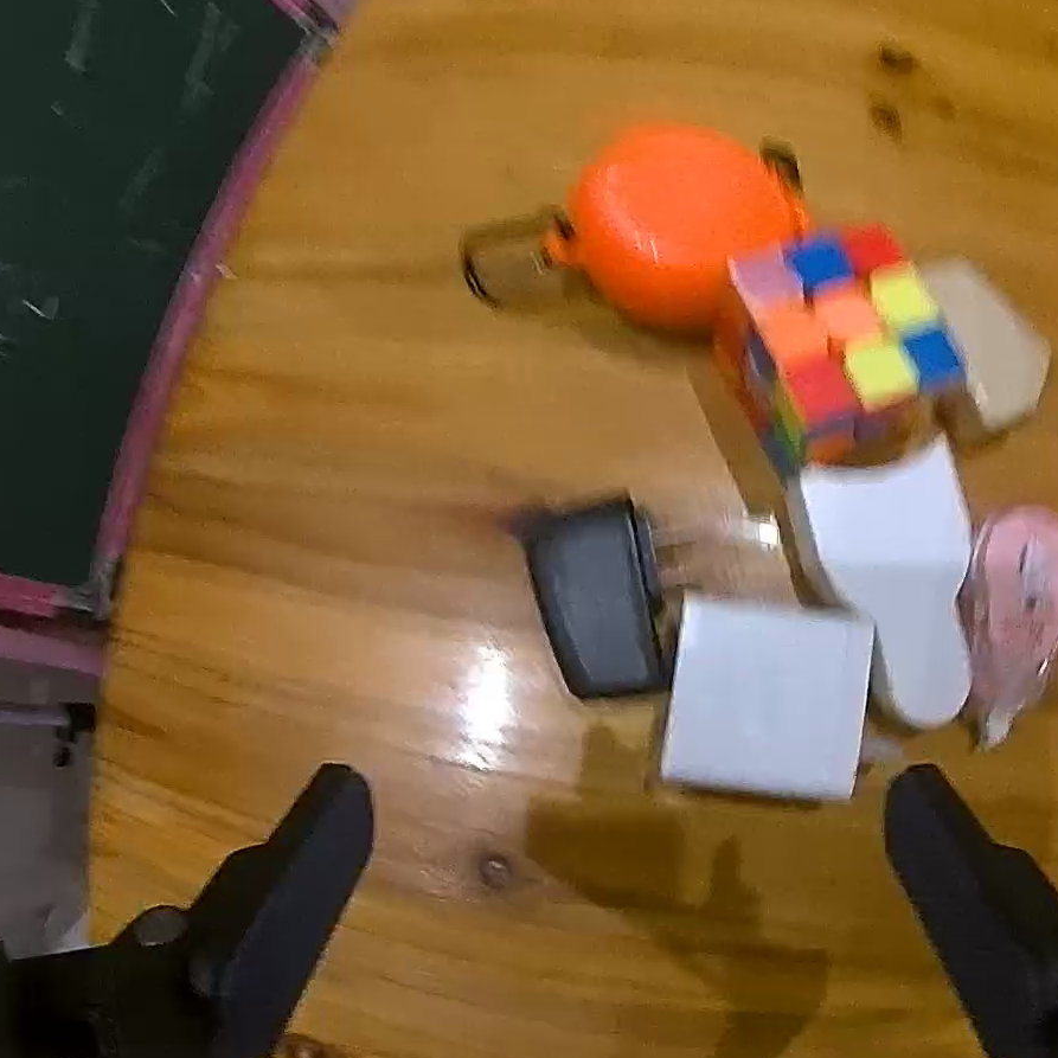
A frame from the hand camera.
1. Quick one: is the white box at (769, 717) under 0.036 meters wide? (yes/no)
no
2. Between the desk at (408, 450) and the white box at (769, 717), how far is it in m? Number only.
0.149
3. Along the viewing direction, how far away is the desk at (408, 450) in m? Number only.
0.243
